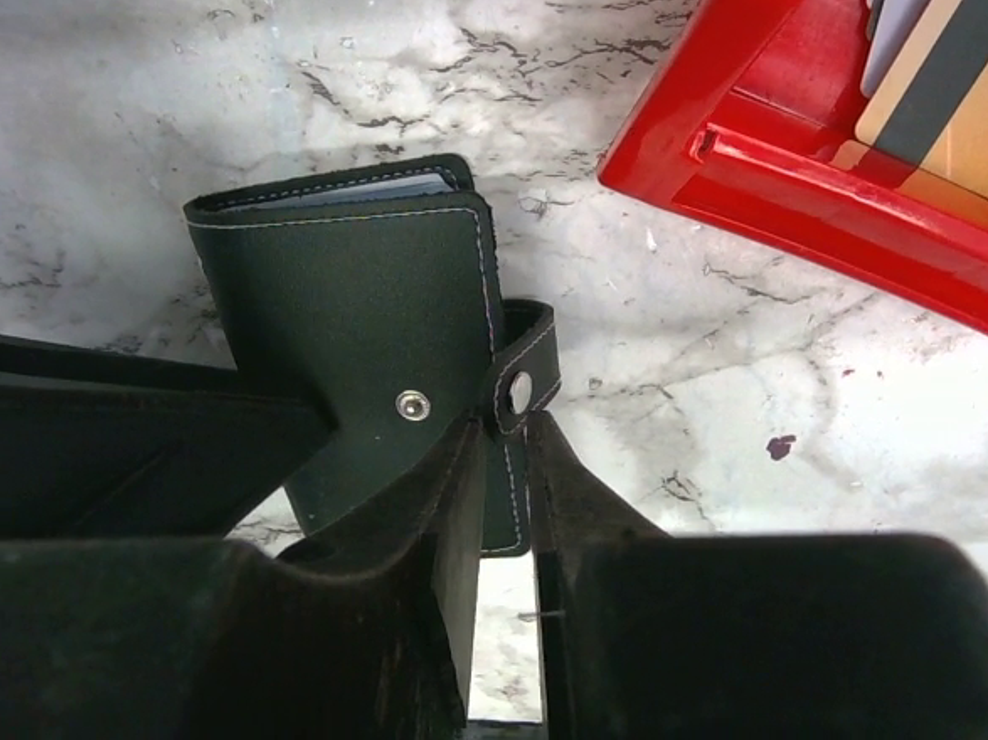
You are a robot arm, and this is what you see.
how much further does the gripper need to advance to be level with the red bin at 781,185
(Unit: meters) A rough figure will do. Around 0.02 meters.
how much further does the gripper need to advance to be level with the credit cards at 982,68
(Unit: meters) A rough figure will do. Around 0.05 meters.
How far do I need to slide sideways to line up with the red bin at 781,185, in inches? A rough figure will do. Right 2 inches.
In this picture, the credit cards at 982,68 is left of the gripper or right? Right.
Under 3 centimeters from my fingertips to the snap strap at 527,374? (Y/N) Y.
